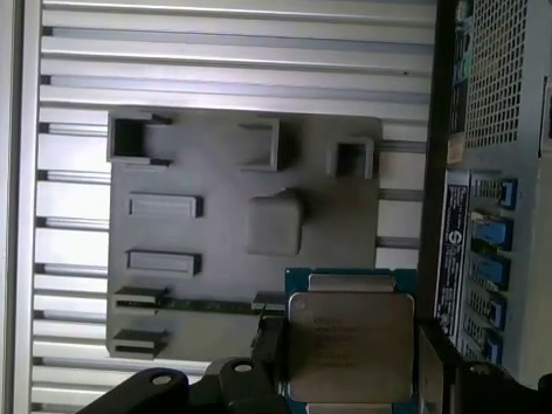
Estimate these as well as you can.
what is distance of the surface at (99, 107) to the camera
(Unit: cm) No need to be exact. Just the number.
39

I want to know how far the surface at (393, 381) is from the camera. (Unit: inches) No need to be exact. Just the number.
6

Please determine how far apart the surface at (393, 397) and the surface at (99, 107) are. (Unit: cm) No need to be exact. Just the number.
33

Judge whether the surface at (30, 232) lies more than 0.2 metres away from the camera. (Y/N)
Y

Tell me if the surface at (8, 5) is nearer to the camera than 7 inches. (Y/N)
N

